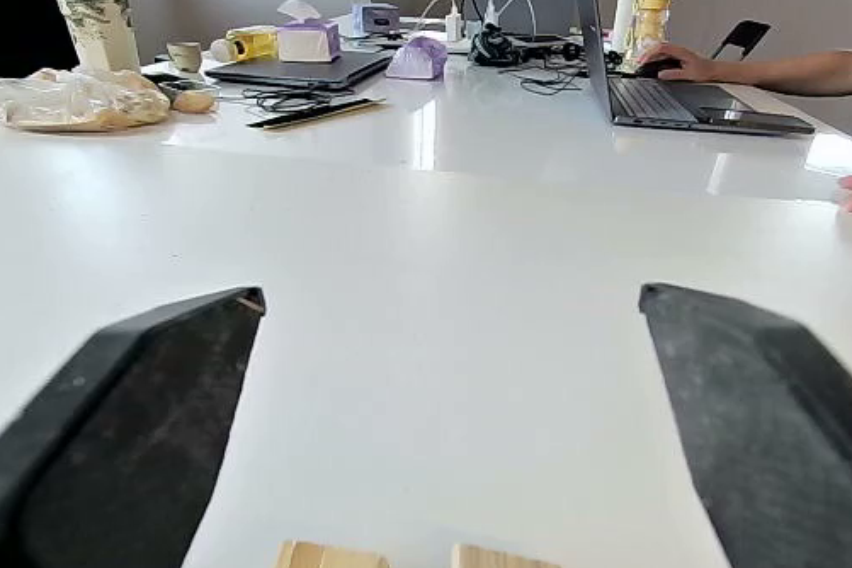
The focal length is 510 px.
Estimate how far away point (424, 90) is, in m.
0.838
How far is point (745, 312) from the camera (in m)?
0.077
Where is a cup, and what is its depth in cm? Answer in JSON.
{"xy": [184, 55], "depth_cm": 82.4}
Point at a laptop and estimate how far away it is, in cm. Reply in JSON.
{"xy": [354, 67], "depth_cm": 88.2}
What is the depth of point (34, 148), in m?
0.522
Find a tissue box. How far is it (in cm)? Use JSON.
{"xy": [313, 41], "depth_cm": 87.9}
